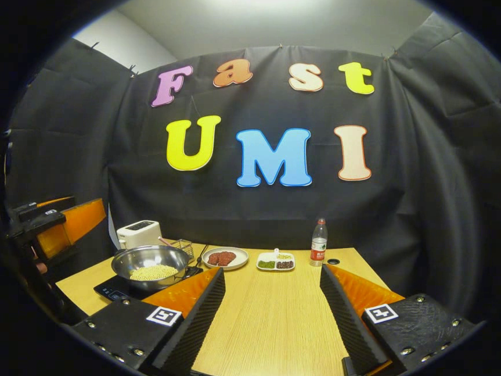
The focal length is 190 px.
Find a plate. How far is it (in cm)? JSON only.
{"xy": [224, 258], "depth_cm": 75.8}
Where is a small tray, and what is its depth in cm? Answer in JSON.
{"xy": [275, 261], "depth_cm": 75.9}
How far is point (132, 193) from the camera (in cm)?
88.5
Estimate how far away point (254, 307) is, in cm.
45.6
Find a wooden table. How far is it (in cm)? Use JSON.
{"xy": [274, 321], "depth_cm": 38.9}
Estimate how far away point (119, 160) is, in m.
0.849
